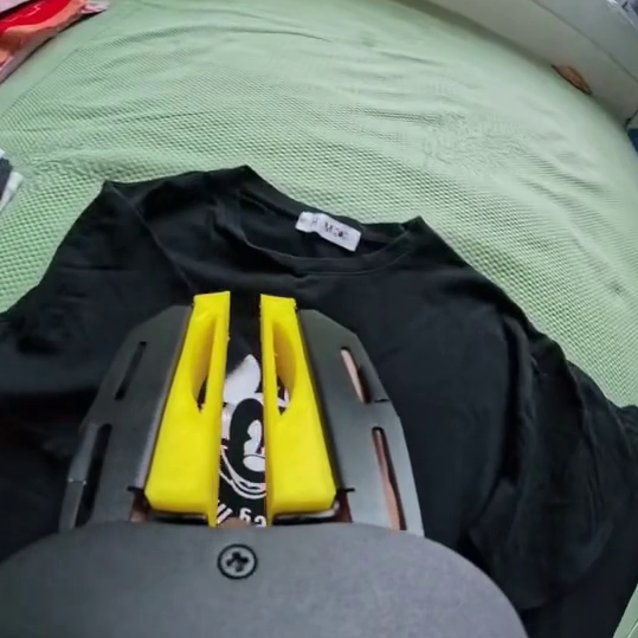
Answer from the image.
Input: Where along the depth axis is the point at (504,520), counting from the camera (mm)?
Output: 236 mm
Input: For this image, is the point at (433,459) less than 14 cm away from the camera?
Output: no
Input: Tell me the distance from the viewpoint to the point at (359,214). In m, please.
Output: 0.324 m
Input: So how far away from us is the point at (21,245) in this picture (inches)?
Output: 9.2 in
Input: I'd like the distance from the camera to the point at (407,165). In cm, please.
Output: 37.0 cm
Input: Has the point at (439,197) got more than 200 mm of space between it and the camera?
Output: yes
